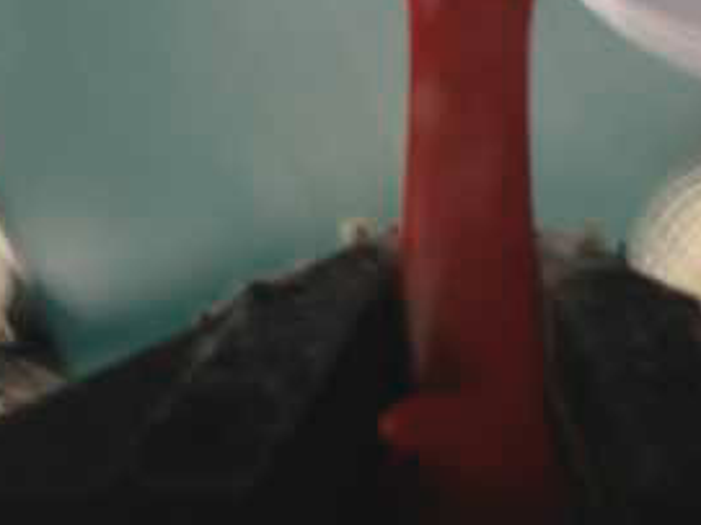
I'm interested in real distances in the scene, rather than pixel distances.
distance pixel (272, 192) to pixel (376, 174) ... 4.1 cm
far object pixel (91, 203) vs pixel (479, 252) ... Pixel (91, 203)
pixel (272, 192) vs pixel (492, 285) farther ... Pixel (272, 192)
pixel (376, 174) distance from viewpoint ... 46.2 cm
